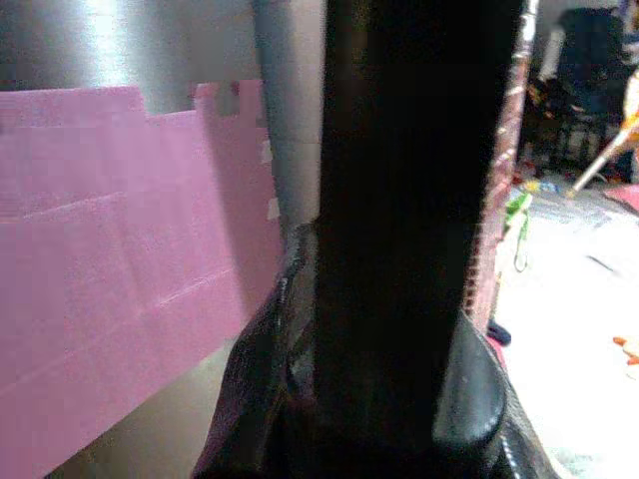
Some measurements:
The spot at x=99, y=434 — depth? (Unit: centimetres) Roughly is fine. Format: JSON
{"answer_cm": 50}
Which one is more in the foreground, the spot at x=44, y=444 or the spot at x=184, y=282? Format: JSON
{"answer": "spot at x=44, y=444"}
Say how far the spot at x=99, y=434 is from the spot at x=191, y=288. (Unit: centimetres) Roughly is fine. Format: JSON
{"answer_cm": 21}
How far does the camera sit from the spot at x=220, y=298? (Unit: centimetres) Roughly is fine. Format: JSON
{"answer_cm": 63}
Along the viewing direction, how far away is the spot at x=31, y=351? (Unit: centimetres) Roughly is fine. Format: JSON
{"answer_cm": 43}
